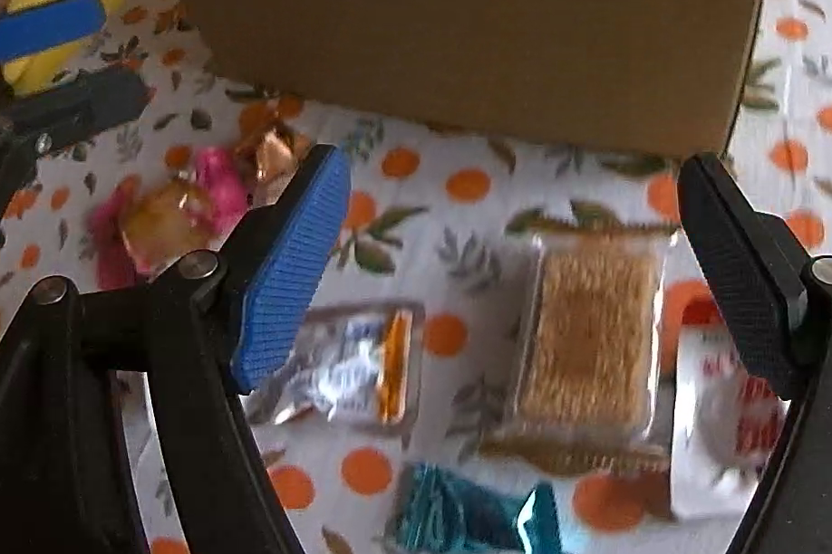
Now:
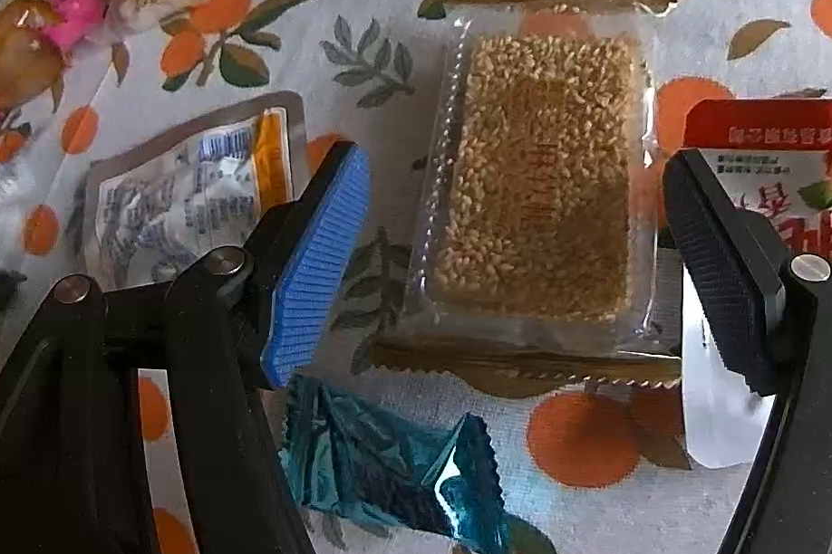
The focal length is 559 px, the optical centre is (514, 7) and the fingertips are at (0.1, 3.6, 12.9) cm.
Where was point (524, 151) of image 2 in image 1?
[579, 330]
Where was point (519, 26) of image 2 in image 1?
[577, 249]
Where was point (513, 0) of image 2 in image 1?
[573, 232]
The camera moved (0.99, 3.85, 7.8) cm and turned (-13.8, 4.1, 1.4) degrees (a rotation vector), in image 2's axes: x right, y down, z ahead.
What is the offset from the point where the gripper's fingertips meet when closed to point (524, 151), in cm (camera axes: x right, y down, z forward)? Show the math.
Same point in image 1: (579, 330)
Lens distortion: too large to triangulate
Estimated depth ≈ 11.5 cm
Right of the camera = (x - centre x) * depth / focal length = (524 - 514) * 11.5 / 559 = 0.2 cm
Down from the camera = (y - centre y) * depth / focal length = (151 - 7) * 11.5 / 559 = 3.0 cm
From the fingertips = (right, down, depth) - fingertips = (0.2, 3.0, 11.5) - (0.1, 3.6, 12.9) = (0.1, -0.6, -1.4) cm
If I closed now, would that point be between the fingertips? yes
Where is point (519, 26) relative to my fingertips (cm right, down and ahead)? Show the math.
Same point in image 1: (577, 249)
Lens distortion: too large to triangulate
Estimated depth ≈ 13.9 cm
Right of the camera = (x - centre x) * depth / focal length = (519 - 514) * 13.9 / 559 = 0.1 cm
Down from the camera = (y - centre y) * depth / focal length = (26 - 7) * 13.9 / 559 = 0.5 cm
From the fingertips = (right, down, depth) - fingertips = (0.1, 0.5, 13.9) - (0.1, 3.6, 12.9) = (0.0, -3.1, 1.0) cm
If I closed now, would that point be between the fingertips? no
